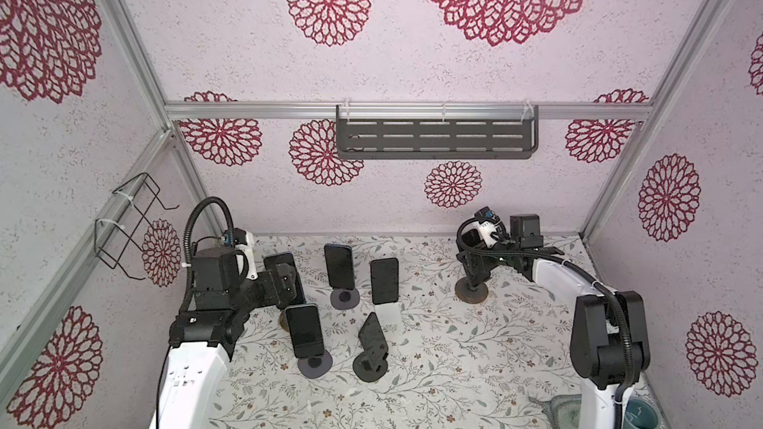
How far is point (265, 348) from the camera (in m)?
0.98
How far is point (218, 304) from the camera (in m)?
0.57
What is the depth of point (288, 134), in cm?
101.4
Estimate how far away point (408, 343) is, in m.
1.00
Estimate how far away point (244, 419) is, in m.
0.87
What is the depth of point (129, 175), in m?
0.84
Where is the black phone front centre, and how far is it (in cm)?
(376, 345), 102.6 cm
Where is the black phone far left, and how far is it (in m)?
(298, 292), 0.977 m
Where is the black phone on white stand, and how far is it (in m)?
(383, 268), 0.960 m
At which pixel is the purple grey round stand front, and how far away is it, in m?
(312, 367), 0.952 m
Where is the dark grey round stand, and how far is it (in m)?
(369, 366), 0.885 m
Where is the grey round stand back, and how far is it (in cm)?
(344, 299), 108.4 cm
